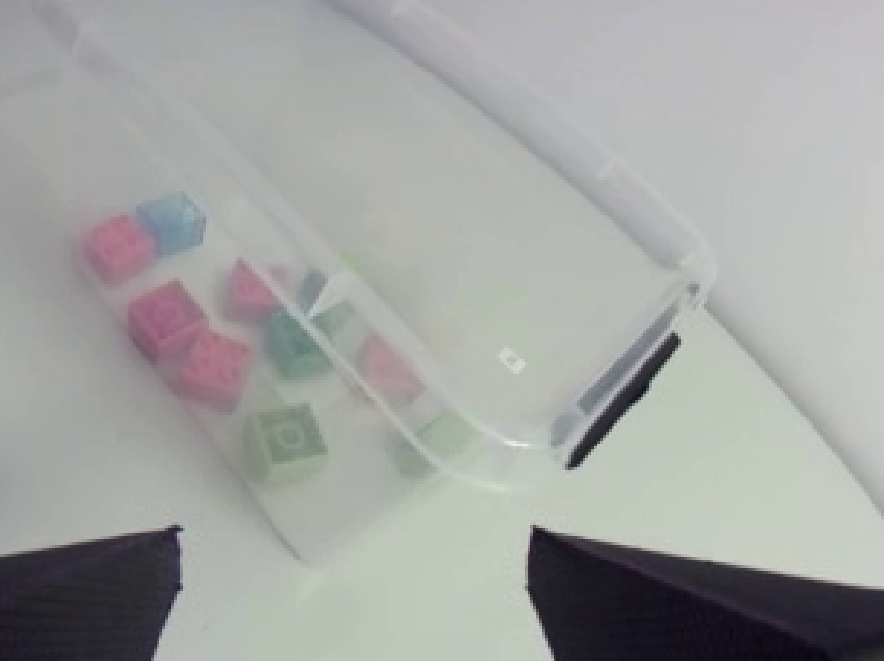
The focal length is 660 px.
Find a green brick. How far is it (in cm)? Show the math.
Location: (282, 427)
Endpoints: (248, 449), (320, 439)
Size in the image = √((320 - 248)² + (449 - 439)²) = 73 px
Actual size ≈ 3.8 cm
Depth = focal length · actual size / size in the image = 660 · 3.8 / 73 = 34.4 cm
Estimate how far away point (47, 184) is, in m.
0.387
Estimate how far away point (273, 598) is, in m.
0.292
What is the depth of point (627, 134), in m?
0.569
